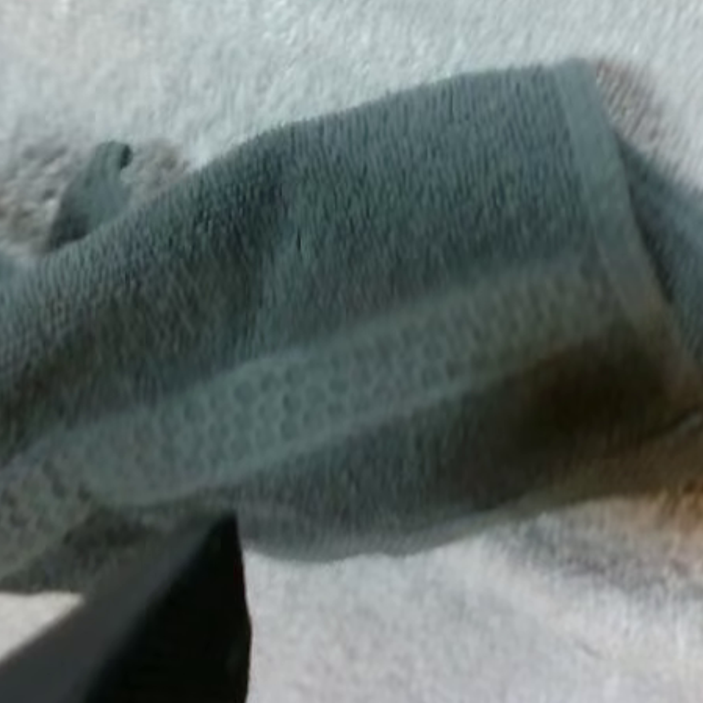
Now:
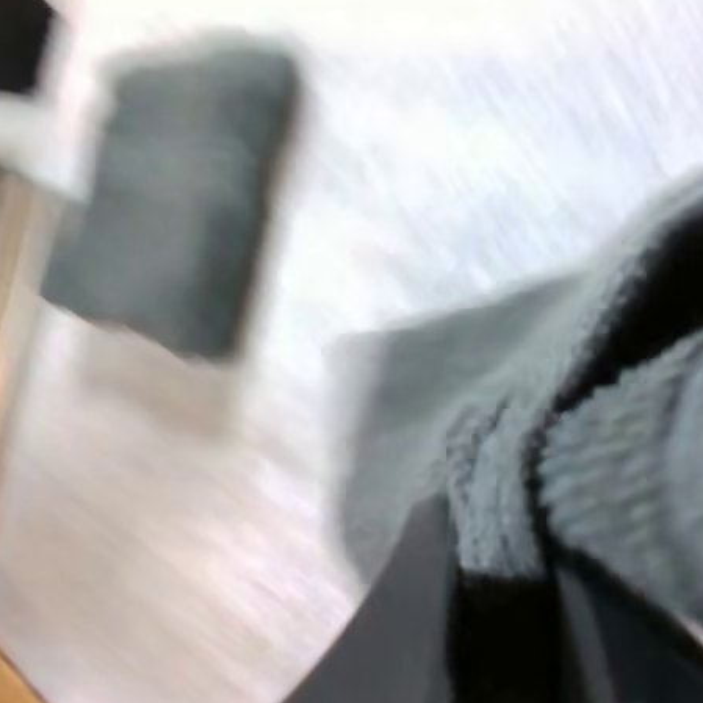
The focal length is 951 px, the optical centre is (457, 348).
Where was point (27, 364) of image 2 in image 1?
out of view
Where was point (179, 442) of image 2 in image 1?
out of view
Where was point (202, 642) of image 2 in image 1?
out of view
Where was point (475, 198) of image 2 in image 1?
out of view
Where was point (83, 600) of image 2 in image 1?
out of view
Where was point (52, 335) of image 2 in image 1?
out of view
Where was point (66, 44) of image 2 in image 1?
out of view
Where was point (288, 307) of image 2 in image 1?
out of view
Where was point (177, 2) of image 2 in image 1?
out of view
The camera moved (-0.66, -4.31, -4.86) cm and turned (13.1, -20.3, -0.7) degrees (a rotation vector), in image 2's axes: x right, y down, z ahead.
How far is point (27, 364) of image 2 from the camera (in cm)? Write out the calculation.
Same point in image 1: out of view, so can't triangulate
Depth ≈ 56.9 cm
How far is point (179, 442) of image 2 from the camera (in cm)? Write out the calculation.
Same point in image 1: out of view, so can't triangulate
Depth ≈ 46.9 cm
